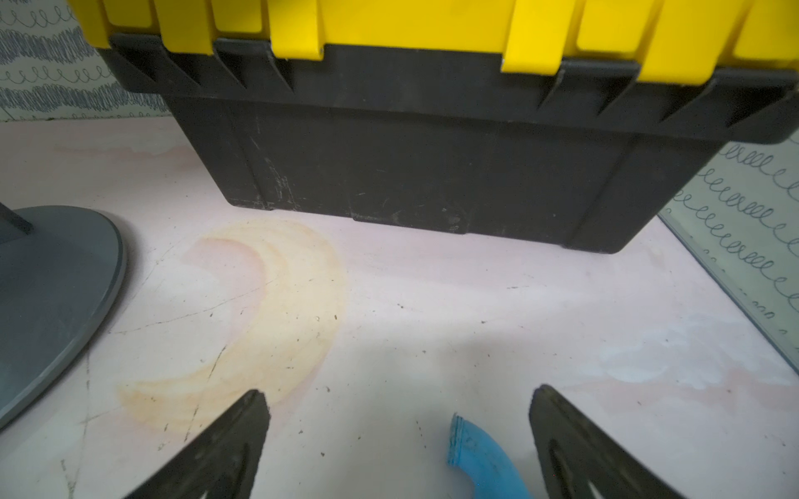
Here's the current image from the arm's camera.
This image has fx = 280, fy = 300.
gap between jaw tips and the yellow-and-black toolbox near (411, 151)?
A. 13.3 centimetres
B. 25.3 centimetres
A. 13.3 centimetres
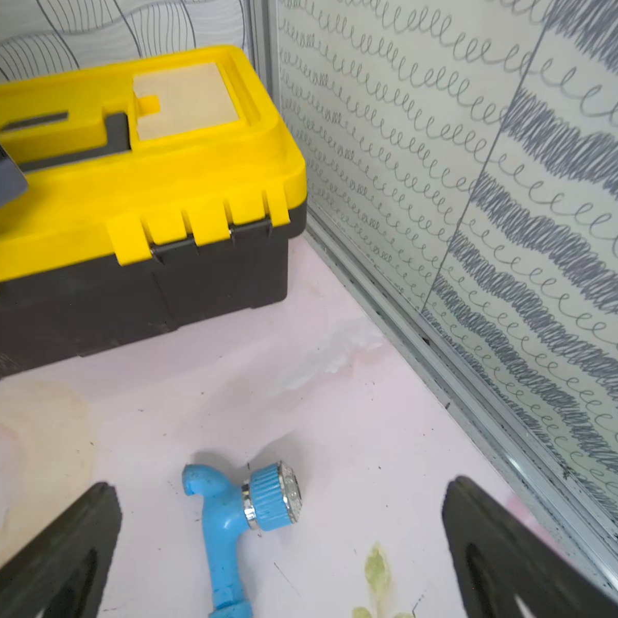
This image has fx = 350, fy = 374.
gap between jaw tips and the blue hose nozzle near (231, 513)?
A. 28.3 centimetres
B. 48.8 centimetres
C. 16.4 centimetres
C. 16.4 centimetres
